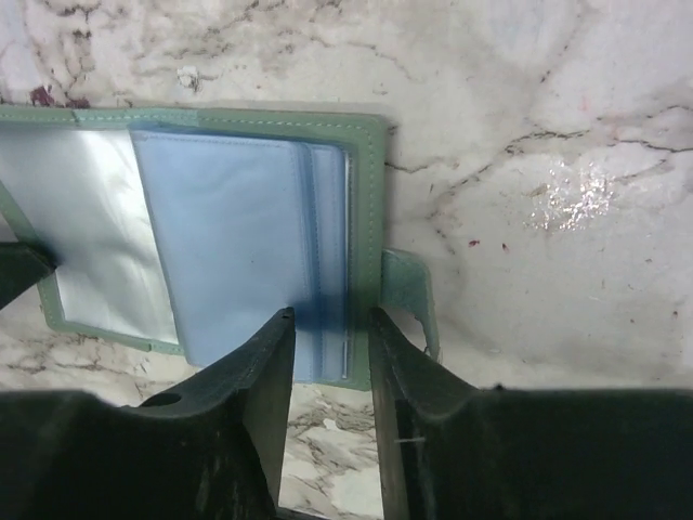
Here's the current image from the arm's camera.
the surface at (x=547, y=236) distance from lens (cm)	12.4
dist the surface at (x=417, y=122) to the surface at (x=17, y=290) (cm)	16.8
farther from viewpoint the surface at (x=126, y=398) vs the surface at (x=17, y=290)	surface at (x=126, y=398)
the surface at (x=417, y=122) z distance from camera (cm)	11.9
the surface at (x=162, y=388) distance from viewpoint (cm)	20.9
